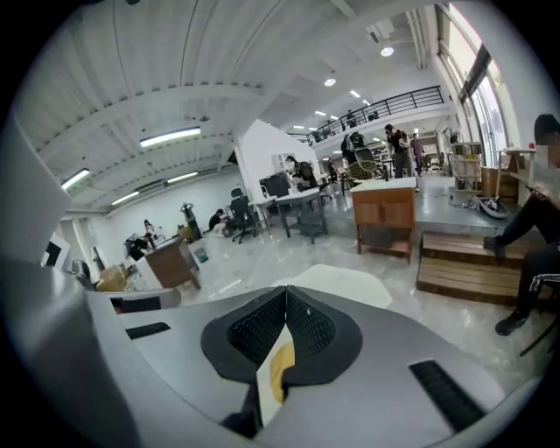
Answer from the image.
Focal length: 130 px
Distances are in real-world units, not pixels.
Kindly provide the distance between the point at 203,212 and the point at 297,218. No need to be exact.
I get 4.3 metres.

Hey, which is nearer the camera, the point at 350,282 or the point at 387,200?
the point at 350,282

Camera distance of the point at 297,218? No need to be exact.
The camera is 2.6 metres from the point at 297,218.

